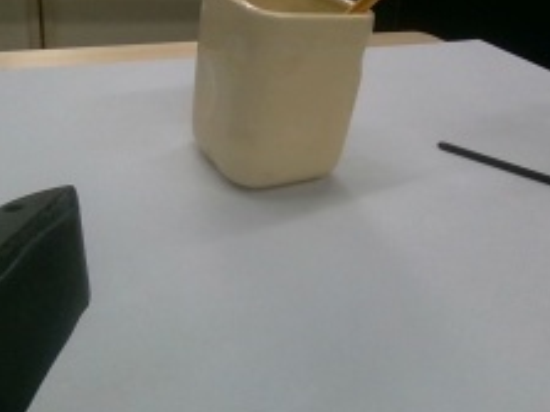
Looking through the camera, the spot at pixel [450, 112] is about 482 millimeters away.
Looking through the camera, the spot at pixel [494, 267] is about 300 millimeters away.
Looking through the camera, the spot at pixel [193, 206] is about 305 millimeters away.
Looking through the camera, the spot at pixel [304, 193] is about 334 millimeters away.
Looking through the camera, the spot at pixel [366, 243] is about 302 millimeters away.
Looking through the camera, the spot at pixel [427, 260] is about 297 millimeters away.
